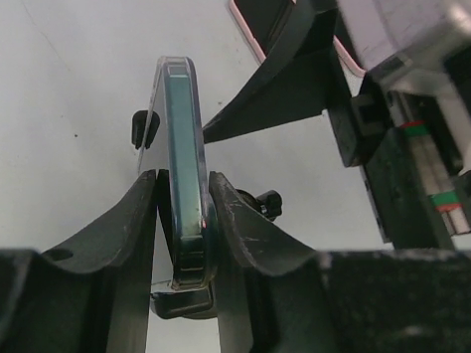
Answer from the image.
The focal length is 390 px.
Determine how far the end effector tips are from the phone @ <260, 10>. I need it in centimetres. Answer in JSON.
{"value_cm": 35.4}
